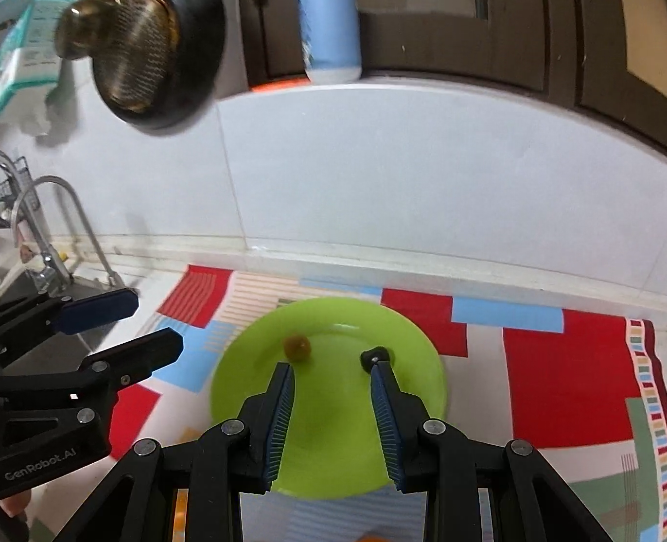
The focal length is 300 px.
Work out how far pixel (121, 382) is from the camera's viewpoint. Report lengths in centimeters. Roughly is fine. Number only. 10
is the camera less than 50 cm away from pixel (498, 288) yes
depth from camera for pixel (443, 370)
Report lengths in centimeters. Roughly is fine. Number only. 26
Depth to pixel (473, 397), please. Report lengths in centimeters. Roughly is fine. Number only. 25
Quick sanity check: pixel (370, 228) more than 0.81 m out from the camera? no
